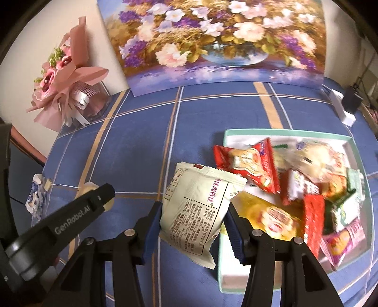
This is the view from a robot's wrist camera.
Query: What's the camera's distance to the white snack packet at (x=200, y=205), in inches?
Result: It's roughly 4.1 in from the lens.
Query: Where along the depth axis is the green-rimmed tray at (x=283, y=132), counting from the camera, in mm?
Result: 203 mm.
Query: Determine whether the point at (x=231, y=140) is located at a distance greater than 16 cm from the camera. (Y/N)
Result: Y.
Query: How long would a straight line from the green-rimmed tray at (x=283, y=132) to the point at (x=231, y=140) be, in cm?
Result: Approximately 9.4 cm.
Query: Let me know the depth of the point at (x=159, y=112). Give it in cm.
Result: Somewhere near 32.7 cm.
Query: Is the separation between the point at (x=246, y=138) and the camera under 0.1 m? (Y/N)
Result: N.
